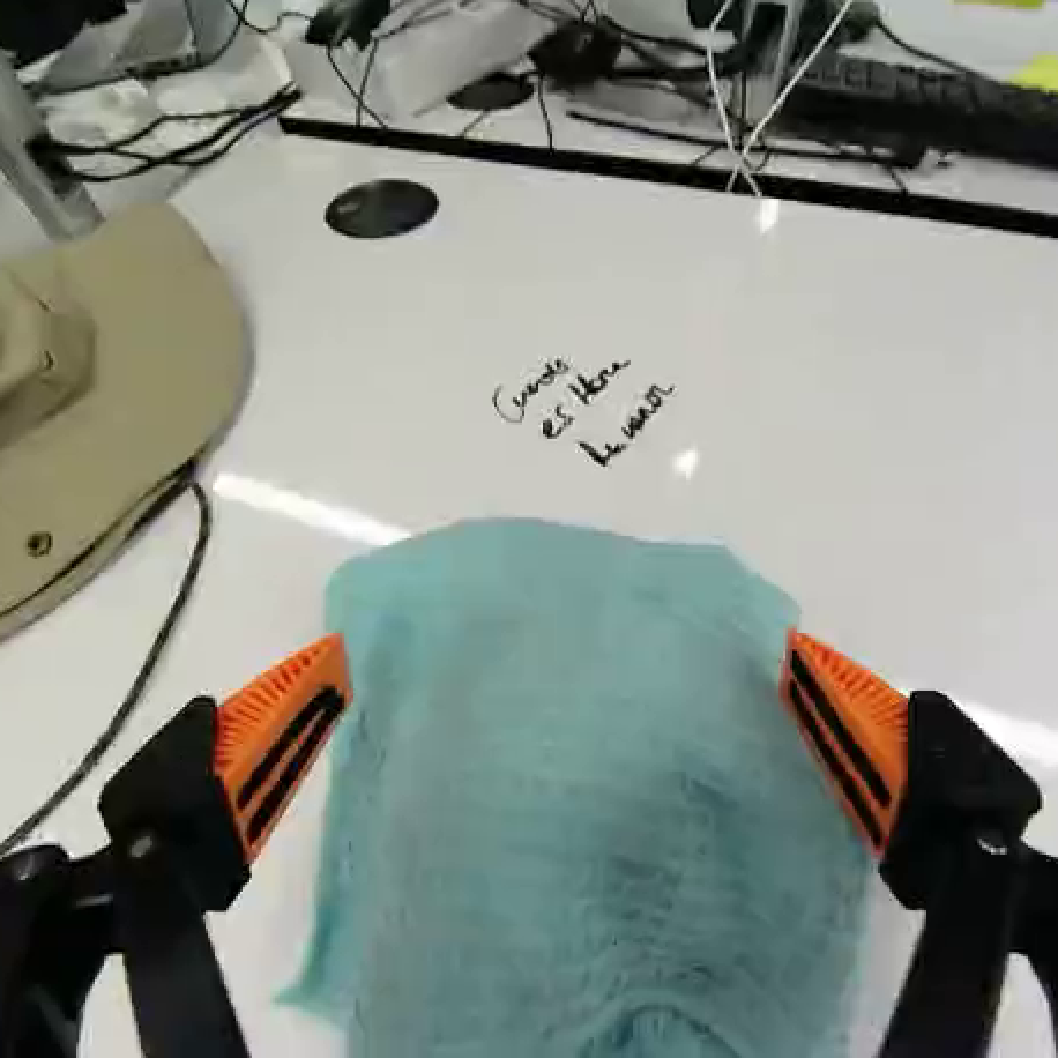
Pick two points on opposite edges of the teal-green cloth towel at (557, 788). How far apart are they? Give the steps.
True size ≈ 15.9 cm
Edge pixels: (333, 788), (825, 788)
Size in pixels = 825 - 333 = 492 px
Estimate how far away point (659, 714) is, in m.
0.15
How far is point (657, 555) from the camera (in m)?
0.20
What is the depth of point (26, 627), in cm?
23.8
